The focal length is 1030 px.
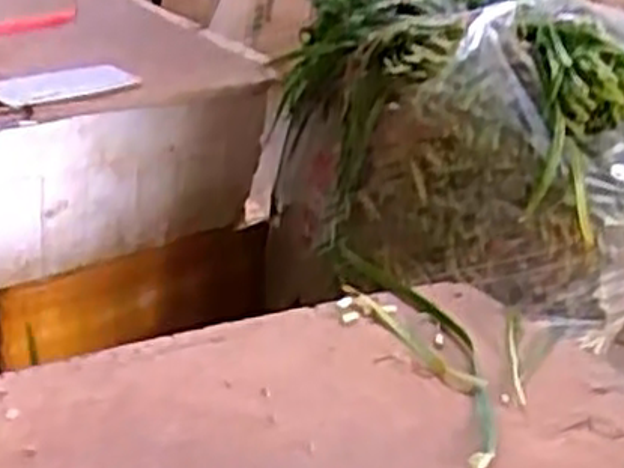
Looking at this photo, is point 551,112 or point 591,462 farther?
point 551,112

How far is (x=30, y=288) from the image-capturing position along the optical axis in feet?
3.96

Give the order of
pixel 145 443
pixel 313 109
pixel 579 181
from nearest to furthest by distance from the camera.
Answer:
1. pixel 145 443
2. pixel 579 181
3. pixel 313 109

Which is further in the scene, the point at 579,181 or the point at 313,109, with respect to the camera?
the point at 313,109

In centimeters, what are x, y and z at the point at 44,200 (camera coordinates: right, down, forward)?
(-30.6, -3.8, 116.3)

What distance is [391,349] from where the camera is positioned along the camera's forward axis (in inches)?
32.30

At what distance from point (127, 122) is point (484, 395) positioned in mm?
532

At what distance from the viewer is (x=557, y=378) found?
82.8 cm

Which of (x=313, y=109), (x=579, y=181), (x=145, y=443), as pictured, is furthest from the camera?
(x=313, y=109)

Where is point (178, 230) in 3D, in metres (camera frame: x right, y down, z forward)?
(-0.174, -0.004, 1.338)

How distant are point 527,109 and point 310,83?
27.5 centimetres

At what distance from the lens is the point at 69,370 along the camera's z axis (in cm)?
72.7

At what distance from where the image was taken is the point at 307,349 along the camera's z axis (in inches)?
31.57

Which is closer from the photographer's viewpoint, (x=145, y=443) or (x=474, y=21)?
(x=145, y=443)

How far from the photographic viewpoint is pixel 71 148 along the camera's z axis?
3.673ft

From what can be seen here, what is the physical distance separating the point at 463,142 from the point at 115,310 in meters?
0.52

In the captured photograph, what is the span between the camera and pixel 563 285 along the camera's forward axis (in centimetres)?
105.7

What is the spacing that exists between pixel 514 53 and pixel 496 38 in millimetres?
23

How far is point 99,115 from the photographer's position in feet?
3.58

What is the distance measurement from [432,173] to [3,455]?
20.54 inches

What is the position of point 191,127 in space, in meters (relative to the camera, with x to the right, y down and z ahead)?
(-0.138, -0.123, 1.184)

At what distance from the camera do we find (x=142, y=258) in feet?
4.21

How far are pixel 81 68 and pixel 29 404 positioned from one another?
541 mm
